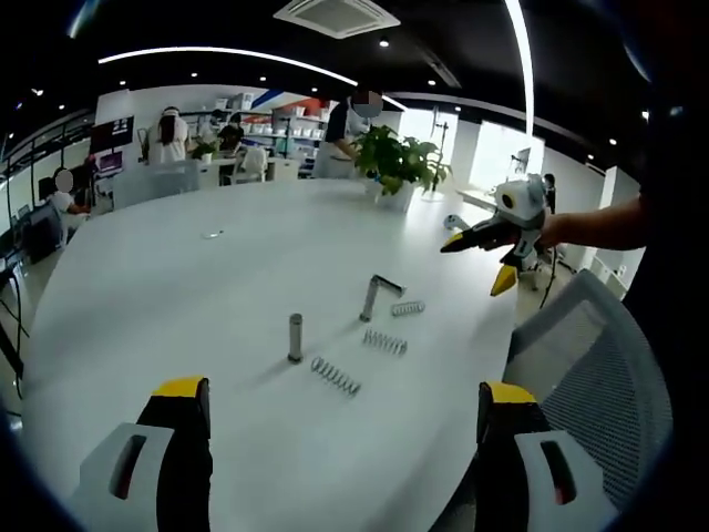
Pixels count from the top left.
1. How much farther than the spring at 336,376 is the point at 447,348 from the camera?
53 millimeters
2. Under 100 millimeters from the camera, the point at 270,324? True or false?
false
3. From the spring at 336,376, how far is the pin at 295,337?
57 millimeters
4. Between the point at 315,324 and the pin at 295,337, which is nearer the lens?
the pin at 295,337
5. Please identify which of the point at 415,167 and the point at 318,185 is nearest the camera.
the point at 415,167
